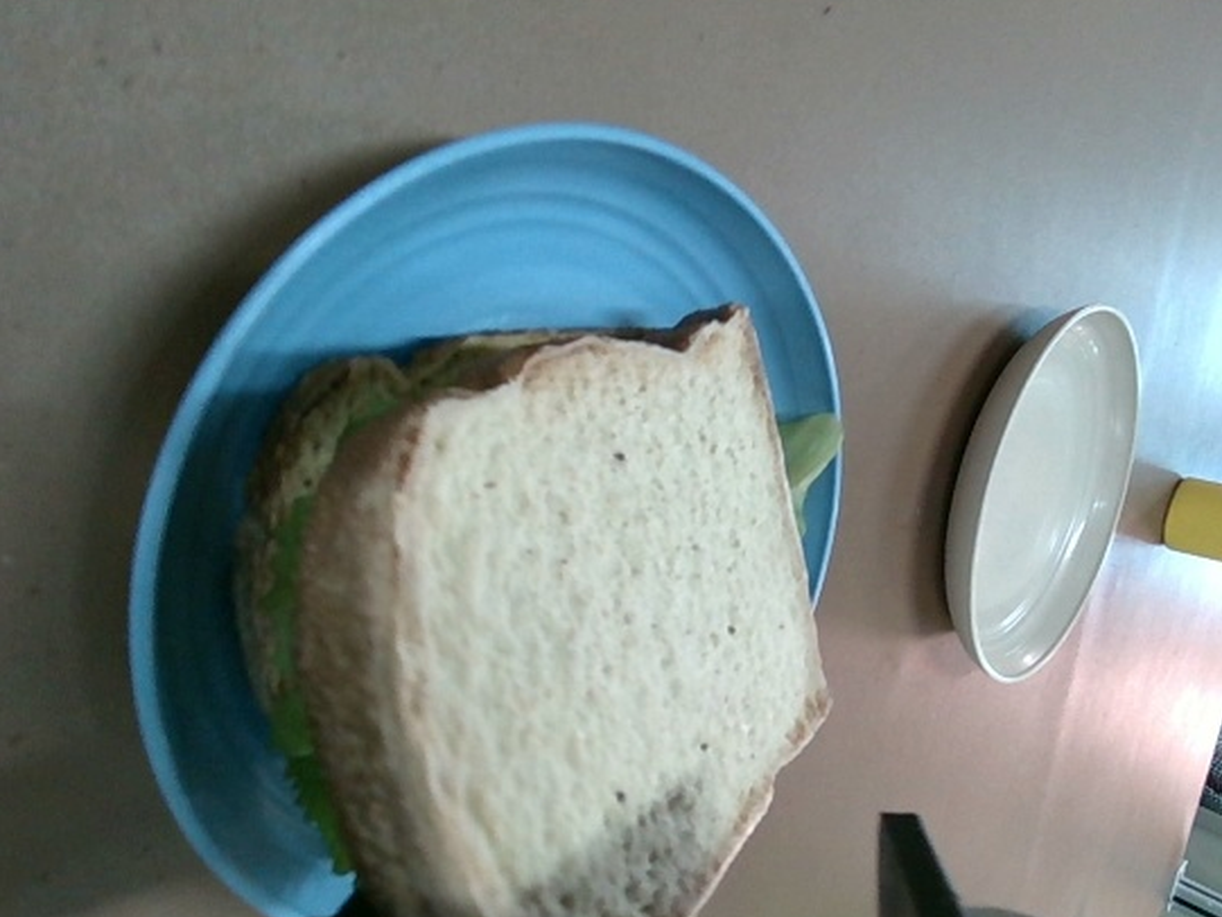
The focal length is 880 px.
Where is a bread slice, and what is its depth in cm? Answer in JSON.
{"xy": [561, 671], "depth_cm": 14.1}
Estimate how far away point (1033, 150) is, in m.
0.393
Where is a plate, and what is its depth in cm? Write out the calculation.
Pixel: (1042, 484)
Edge pixels: (989, 672), (1090, 307)
Size in pixels = sqrt((1090 - 989)**2 + (672 - 307)**2) = 379 px
Physical size ~ 19.1 cm
Depth = focal length * physical size / size in pixels = 880 * 19.1 / 379 = 44.3 cm
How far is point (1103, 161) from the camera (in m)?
0.456
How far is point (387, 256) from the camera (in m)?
0.172
